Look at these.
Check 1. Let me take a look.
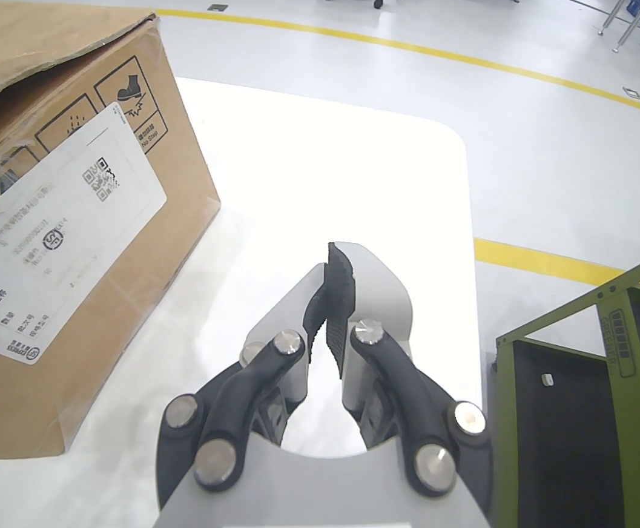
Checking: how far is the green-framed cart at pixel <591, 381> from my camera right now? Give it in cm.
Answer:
68.3 centimeters
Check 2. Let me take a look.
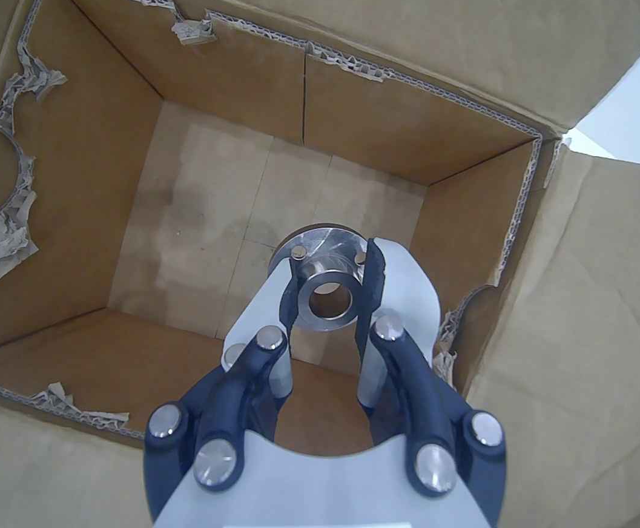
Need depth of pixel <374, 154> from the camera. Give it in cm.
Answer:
26.6 centimeters
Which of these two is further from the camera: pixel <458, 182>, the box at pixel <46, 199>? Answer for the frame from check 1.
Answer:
pixel <458, 182>
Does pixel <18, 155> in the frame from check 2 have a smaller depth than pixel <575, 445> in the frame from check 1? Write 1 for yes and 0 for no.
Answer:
1
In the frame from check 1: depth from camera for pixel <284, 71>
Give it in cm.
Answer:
151.6 centimeters
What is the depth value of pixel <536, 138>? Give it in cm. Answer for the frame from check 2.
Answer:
15.8 centimeters
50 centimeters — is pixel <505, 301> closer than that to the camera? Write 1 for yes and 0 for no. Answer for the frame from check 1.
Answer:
0
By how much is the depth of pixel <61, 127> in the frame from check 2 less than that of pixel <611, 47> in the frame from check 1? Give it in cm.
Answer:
181.8 centimeters
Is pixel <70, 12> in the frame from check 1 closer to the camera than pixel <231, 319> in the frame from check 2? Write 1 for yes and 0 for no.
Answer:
1
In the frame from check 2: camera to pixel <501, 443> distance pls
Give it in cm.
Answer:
6.3 centimeters
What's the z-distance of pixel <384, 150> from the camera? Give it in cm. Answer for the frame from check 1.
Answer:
34.7 centimeters
